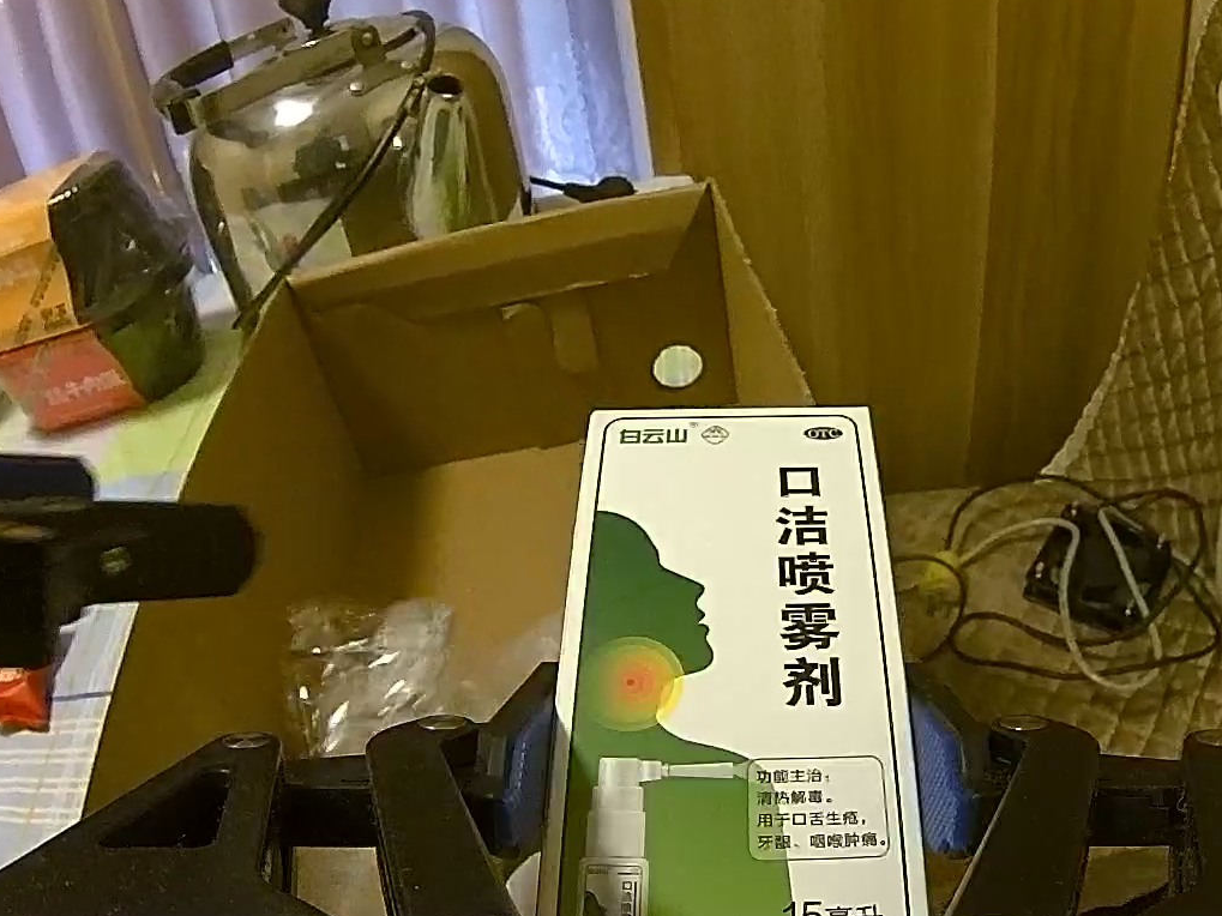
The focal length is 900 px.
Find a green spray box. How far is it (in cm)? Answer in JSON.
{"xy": [735, 782], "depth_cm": 11.4}
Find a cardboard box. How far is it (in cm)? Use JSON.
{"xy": [403, 414], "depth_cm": 43.3}
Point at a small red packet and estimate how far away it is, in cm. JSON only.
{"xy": [16, 689], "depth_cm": 34.2}
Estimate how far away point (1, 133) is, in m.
1.169
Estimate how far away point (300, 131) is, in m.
0.437
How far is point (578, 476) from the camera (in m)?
0.445
